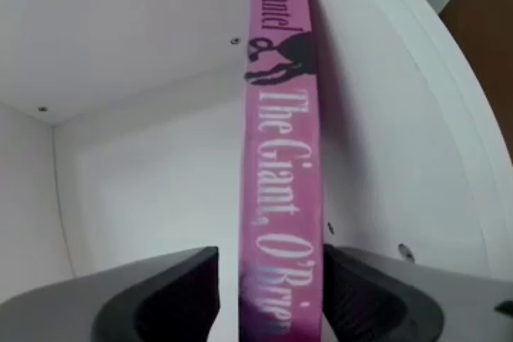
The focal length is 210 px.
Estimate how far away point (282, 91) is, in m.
0.09
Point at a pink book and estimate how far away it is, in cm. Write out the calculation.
Location: (281, 195)
Opposite edges: (241, 181), (321, 181)
Size in the image = 321 − 241 = 80 px
Actual size ≈ 3.0 cm
Distance = focal length × actual size ÷ size in the image = 210 × 3.0 ÷ 80 = 7.9 cm
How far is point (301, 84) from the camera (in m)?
0.09
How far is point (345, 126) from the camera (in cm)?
13.5
